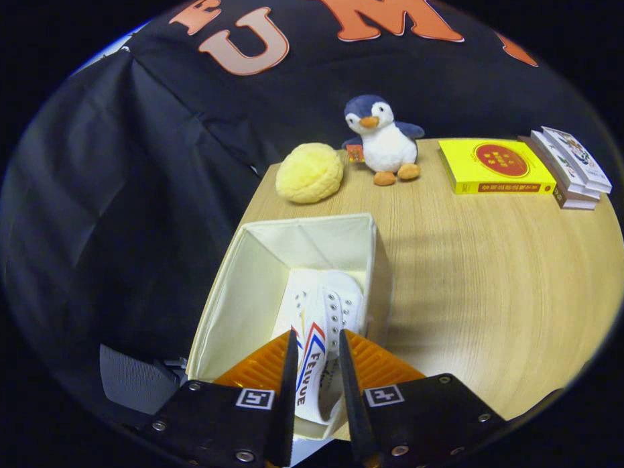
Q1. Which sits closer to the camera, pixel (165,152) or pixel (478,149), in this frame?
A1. pixel (478,149)

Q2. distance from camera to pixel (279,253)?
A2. ~0.358m

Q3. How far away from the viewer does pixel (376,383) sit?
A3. ~0.071m

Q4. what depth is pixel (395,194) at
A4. ~0.439m

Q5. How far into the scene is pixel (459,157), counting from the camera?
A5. ~0.375m

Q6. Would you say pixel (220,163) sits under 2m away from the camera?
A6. yes

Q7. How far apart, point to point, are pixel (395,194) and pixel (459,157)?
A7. ~0.186m

